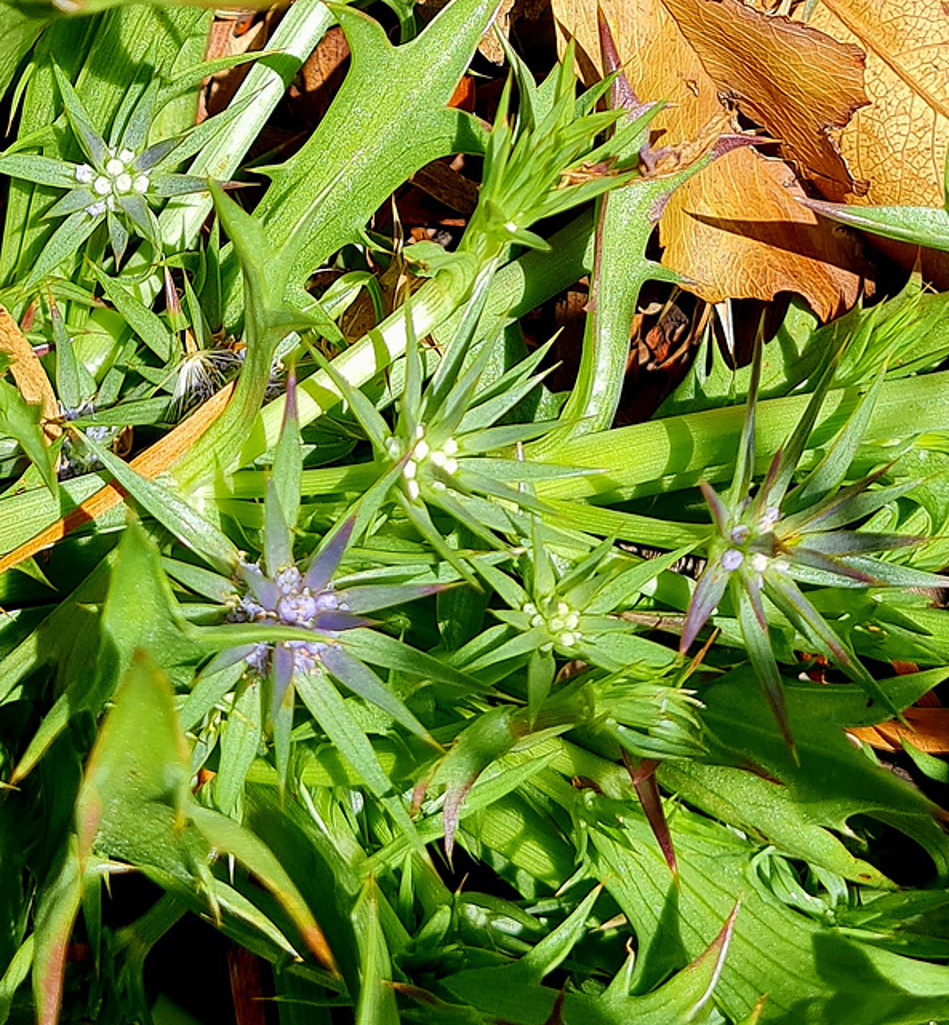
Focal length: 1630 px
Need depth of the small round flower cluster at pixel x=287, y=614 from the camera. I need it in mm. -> 144
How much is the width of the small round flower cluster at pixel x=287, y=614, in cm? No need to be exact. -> 1
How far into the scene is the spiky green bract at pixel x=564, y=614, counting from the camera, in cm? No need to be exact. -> 16
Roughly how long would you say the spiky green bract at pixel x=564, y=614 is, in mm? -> 24
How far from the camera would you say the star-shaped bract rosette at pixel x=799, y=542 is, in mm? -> 157
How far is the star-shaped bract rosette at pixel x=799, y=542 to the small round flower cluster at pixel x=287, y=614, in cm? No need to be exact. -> 5
